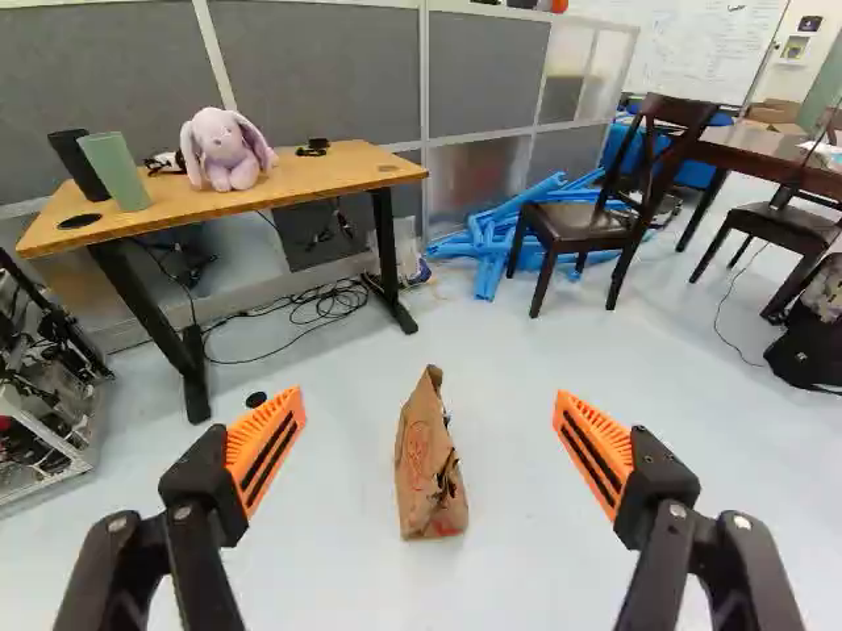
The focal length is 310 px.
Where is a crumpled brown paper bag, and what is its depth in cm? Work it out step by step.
Location: (432, 467)
Opposite edges: (416, 384), (436, 538)
Size in pixels = √((436 - 416)² + (538 - 384)²) = 155 px
Physical size ≈ 40.9 cm
Distance = focal length × physical size / size in pixels = 310 × 40.9 / 155 = 81.8 cm
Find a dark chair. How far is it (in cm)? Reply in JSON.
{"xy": [591, 224], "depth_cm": 143.2}
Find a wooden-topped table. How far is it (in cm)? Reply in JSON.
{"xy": [317, 176], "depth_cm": 99.2}
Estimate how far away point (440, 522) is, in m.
0.805
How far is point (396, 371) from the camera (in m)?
1.309
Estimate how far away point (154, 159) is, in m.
0.967
